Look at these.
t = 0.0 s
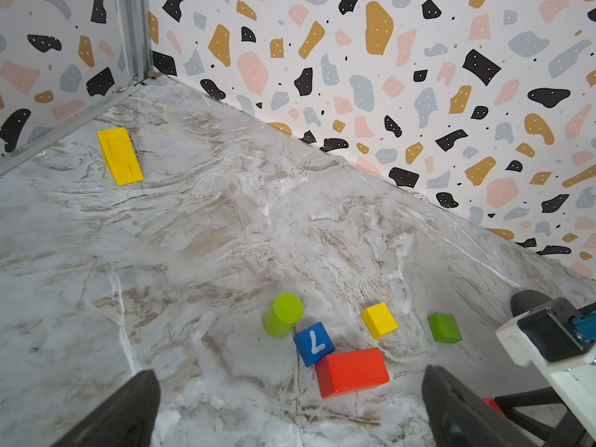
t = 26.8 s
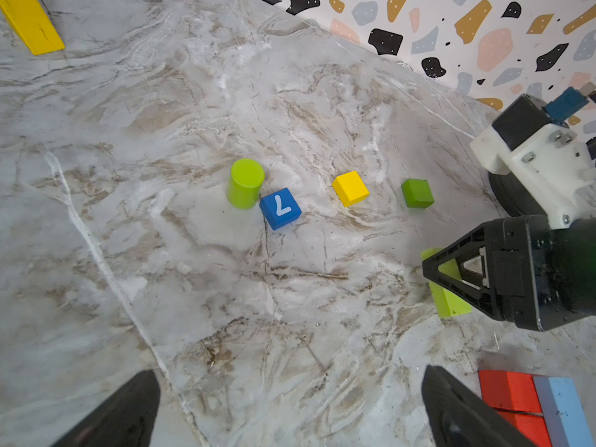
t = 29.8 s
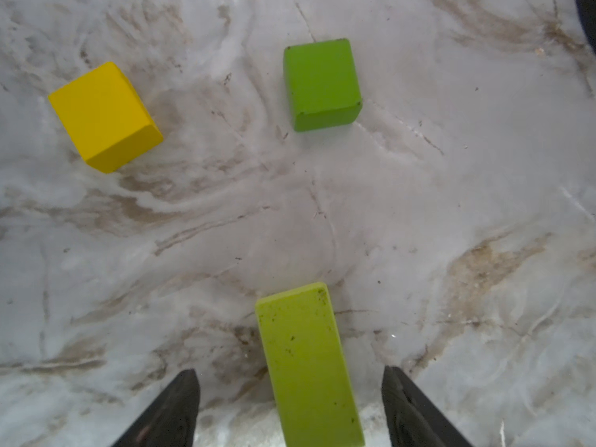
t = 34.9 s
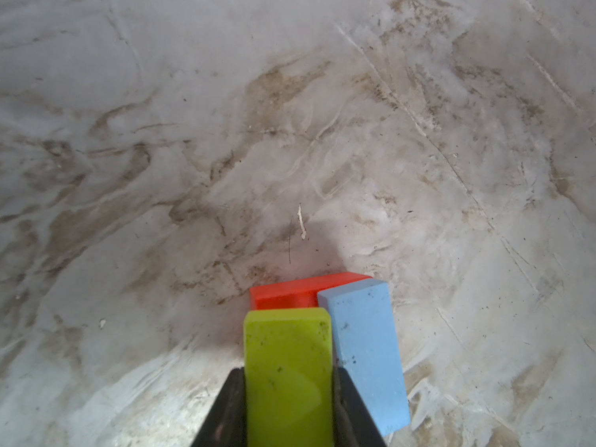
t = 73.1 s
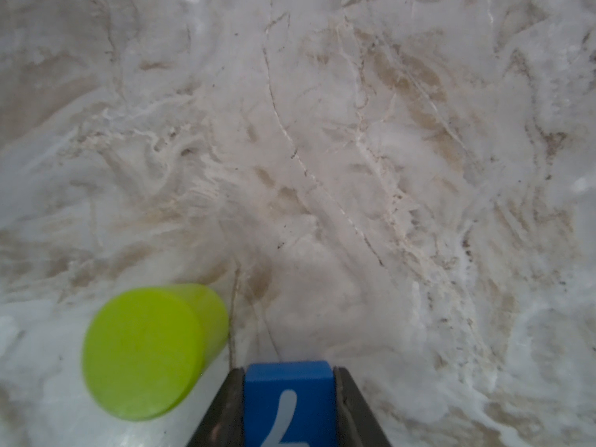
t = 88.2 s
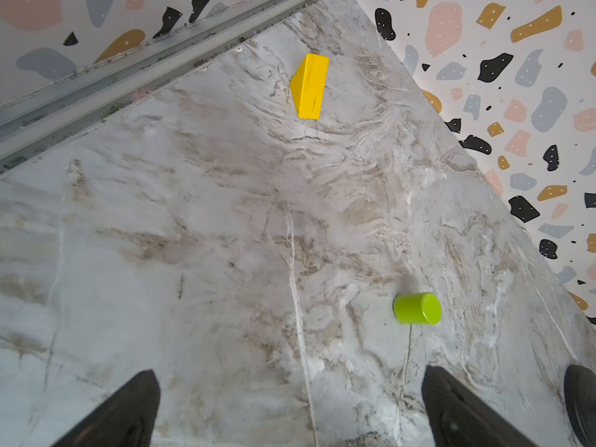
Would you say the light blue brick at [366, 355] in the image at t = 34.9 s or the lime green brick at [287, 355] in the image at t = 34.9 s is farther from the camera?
the light blue brick

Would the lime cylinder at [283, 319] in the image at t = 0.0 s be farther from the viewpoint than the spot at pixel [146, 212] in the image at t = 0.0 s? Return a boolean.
false

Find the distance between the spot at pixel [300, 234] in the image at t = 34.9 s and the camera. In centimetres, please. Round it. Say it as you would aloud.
sixteen centimetres

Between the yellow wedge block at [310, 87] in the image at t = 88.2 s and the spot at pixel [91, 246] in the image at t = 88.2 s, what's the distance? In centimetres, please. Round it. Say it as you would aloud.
twenty-four centimetres

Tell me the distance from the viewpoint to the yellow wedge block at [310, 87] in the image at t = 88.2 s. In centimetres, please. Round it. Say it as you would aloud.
twenty-nine centimetres

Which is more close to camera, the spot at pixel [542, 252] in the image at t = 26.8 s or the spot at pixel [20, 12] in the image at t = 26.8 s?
the spot at pixel [542, 252] in the image at t = 26.8 s

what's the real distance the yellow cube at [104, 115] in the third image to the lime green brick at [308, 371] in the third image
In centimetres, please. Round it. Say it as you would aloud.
twelve centimetres

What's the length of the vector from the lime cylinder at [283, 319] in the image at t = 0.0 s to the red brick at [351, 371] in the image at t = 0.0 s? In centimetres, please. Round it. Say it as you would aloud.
eight centimetres

